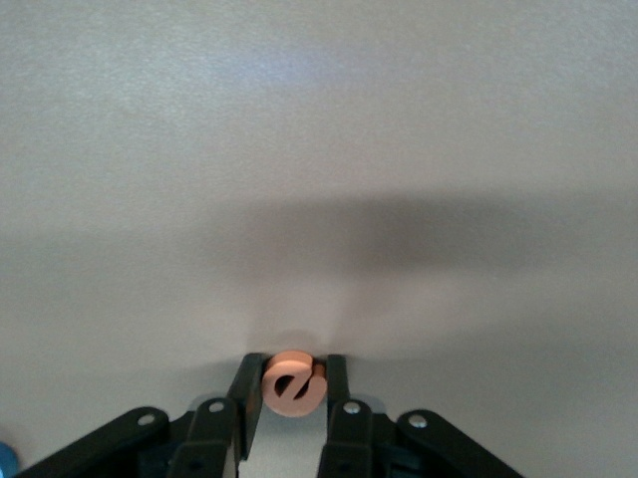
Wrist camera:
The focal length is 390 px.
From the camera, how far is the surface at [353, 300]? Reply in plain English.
Depth: 153 mm.
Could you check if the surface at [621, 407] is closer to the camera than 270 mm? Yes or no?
yes
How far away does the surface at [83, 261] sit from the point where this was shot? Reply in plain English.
Approximately 153 mm.
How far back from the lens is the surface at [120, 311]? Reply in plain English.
It's 157 mm away.
